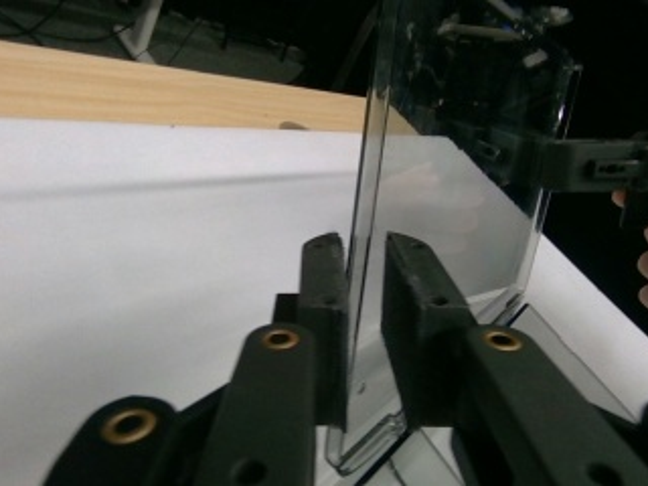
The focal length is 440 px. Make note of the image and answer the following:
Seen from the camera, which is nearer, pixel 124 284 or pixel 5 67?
pixel 124 284

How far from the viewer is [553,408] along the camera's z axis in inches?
2.12

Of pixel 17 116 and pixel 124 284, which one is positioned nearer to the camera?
pixel 124 284

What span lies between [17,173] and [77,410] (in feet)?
0.34

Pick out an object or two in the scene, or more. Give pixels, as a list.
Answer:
- lid (462, 183)

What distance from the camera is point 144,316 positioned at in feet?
0.55

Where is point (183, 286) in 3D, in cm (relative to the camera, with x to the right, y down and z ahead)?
(-5.9, 1.8, 18.5)

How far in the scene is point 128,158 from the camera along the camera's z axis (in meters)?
0.22

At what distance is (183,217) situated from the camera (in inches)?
8.33

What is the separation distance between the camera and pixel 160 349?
16.1 cm

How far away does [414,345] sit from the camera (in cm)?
7.7

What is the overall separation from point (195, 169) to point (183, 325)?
102mm

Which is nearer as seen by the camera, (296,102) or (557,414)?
(557,414)

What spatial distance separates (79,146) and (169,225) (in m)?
0.06

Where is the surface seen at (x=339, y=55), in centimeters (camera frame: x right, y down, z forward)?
(4.8, -58.9, 138.0)

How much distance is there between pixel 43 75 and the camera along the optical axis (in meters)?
0.26

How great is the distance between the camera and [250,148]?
0.29 meters

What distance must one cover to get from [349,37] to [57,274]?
1360 millimetres
